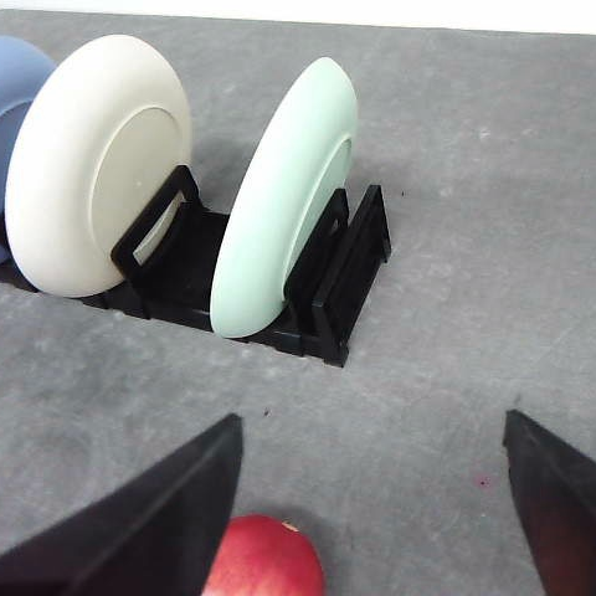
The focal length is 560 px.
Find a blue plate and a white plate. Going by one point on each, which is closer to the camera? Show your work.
Blue plate: pixel (6, 68), depth: about 41.4 cm
White plate: pixel (103, 137), depth: about 37.2 cm
Compare the depths: 37.2 < 41.4
Closer: white plate
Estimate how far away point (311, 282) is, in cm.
39.9
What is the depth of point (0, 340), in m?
0.48
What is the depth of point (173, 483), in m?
0.09
